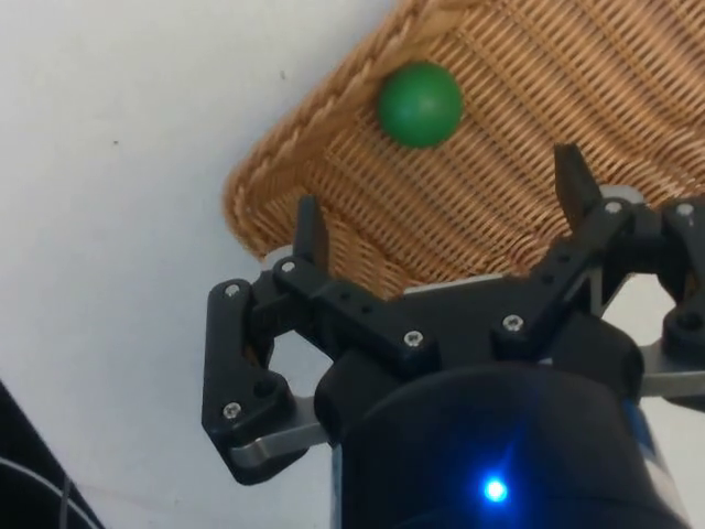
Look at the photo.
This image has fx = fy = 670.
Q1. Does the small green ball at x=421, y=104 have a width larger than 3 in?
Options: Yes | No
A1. No

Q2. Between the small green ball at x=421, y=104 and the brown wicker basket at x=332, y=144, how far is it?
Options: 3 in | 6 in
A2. 3 in

